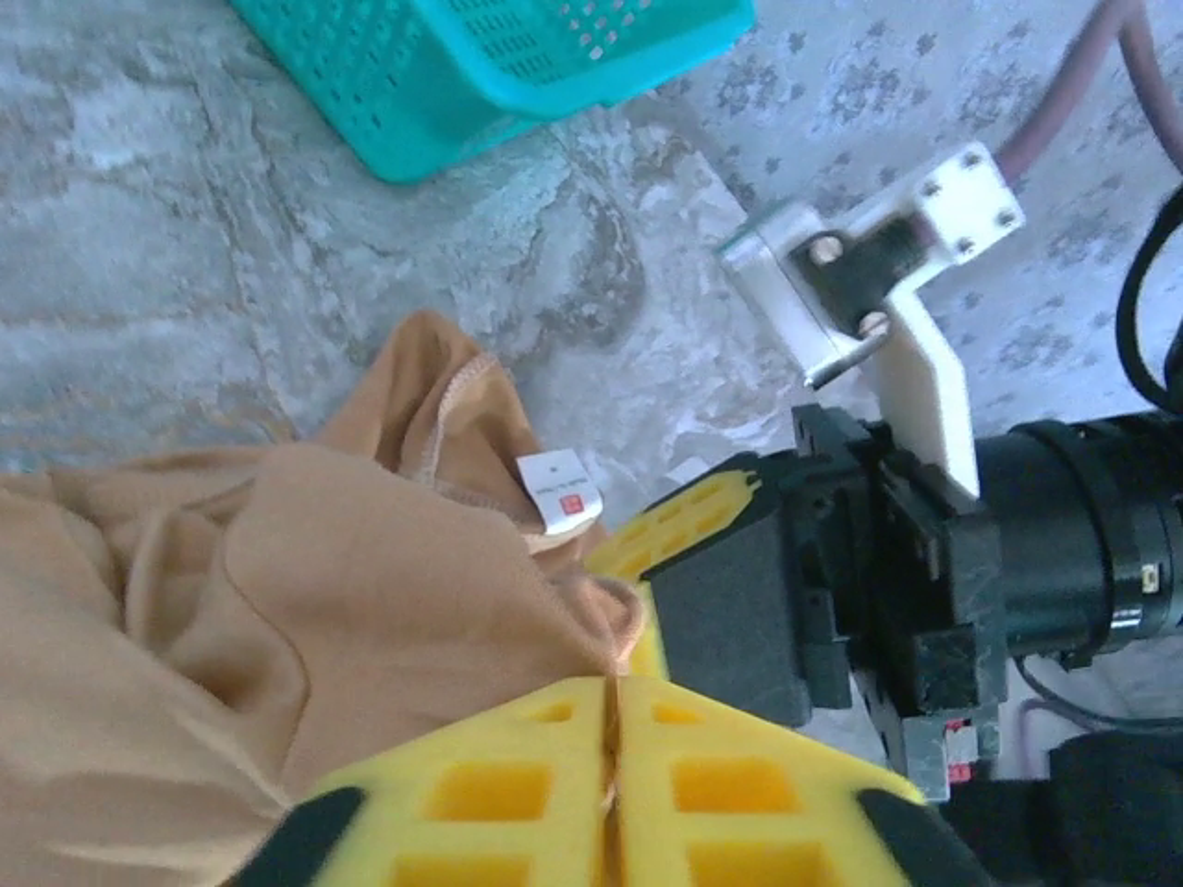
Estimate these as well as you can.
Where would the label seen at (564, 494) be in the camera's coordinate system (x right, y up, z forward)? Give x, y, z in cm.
(-1.4, -1.9, 27.9)
